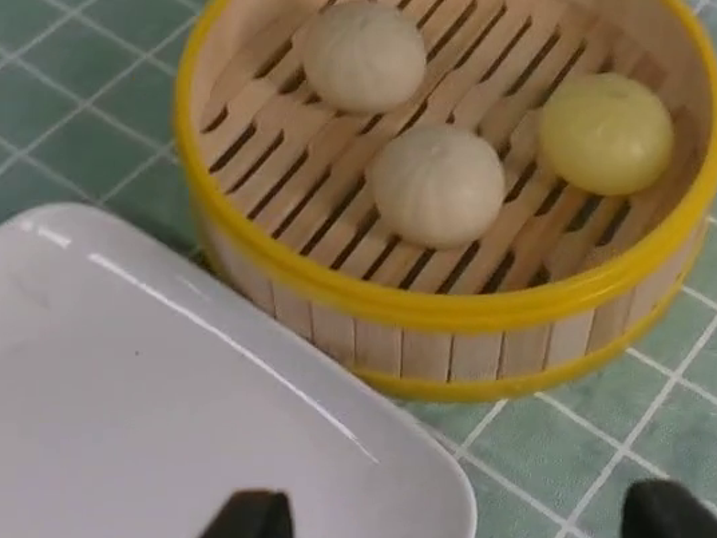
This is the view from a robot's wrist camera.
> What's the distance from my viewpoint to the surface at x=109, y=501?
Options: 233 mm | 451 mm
451 mm
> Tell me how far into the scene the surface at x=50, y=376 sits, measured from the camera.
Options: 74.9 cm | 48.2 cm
48.2 cm
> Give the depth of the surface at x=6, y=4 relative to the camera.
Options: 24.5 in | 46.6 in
24.5 in
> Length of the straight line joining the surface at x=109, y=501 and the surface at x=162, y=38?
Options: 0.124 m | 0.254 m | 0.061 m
0.254 m
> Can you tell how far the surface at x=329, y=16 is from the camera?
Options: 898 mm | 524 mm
524 mm
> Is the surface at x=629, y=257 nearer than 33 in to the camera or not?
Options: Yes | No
Yes
